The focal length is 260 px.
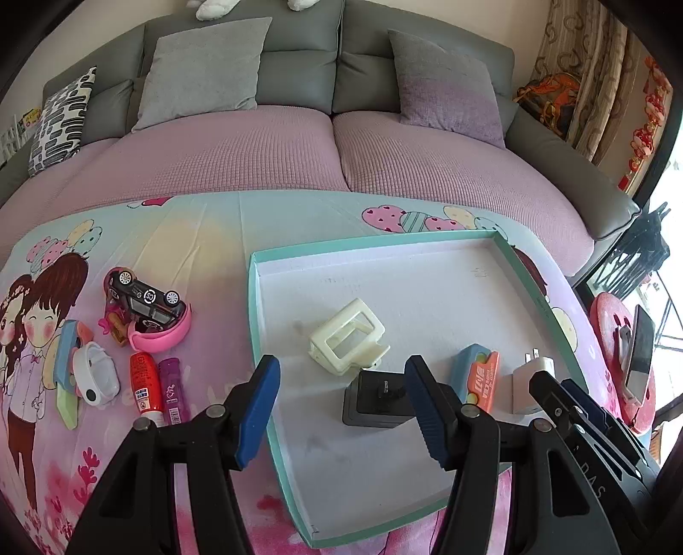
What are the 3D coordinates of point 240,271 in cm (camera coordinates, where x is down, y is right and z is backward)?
(-2.2, -9.7, -24.1)

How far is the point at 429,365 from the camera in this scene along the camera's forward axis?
0.668 feet

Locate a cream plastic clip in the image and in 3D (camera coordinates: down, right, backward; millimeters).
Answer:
[347, 342], at (36, 5, -194)

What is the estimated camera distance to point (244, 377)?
0.609 ft

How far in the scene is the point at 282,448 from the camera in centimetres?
15.6

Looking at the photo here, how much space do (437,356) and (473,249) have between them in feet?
0.52

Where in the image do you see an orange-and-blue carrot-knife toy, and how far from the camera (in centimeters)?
[480,378], 17.7 centimeters

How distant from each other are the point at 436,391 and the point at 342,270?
0.581 feet

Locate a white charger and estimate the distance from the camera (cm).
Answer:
[523, 393], 17.5 cm

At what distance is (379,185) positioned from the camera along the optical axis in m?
0.42

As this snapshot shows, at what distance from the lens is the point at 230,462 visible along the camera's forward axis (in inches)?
2.39

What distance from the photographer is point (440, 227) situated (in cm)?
31.6

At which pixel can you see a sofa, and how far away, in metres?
(333, 162), 0.453 metres

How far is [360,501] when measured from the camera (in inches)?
5.50

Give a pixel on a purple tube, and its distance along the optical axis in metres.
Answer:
(173, 395), 0.160 metres

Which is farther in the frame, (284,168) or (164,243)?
(284,168)

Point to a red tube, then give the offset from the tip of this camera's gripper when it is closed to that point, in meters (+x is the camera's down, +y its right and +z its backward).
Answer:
[145, 384], offset (0.035, -0.150, -0.022)

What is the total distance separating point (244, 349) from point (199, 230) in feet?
0.53

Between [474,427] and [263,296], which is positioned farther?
[263,296]

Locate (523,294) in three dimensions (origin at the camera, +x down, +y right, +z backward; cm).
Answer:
(0.0, 21.6, -25.5)

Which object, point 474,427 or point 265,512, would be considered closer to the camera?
point 474,427

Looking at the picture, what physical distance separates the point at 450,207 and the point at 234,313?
0.34 metres

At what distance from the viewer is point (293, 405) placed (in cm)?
17.6
